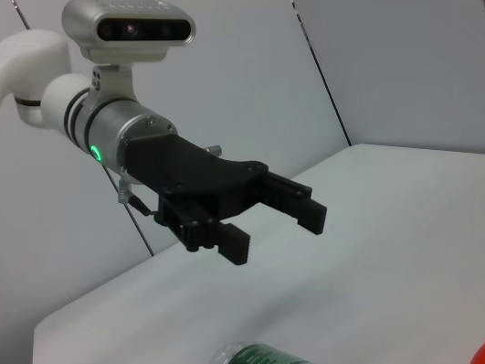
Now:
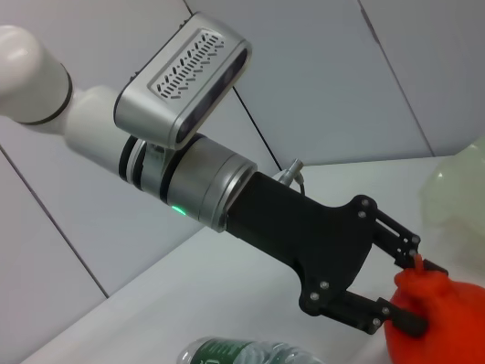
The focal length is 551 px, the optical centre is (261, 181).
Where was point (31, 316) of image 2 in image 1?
[74, 265]
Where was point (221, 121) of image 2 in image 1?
[293, 86]
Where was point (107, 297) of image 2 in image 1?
[151, 256]
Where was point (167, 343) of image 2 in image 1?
[205, 324]
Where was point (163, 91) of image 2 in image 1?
moved
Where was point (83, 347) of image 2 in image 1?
[120, 307]
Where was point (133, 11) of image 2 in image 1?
out of view
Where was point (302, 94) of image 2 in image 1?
[388, 68]
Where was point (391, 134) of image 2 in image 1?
out of view
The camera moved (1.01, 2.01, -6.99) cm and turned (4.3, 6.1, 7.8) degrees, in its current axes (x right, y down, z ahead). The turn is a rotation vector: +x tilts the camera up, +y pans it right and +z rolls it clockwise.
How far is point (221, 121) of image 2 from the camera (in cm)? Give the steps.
Match in image 1: (293, 86)
Lens distortion: small
With the camera's turn undone = (293, 86) rotated by (-4.3, -6.1, -7.8) degrees = (224, 129)
Disparity in y = 129 - 121 = 8 px, too small to triangulate
Estimated depth ≈ 101.4 cm
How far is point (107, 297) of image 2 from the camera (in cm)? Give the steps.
Match in image 1: (151, 256)
Lens distortion: small
With the camera's turn undone = (151, 256) rotated by (-4.3, -6.1, -7.8) degrees = (101, 320)
Disparity in y = 320 - 297 = 23 px
Pixels from centre = 320 - 181 = 139 px
Depth = (focal length * move down - pixels from centre * move ahead) / disparity = (551 * 2.01 - 139 * (-6.99)) / 23 = (1107.51 - (-971.61)) / 23 = 2079.12 / 23 = 90.4 cm
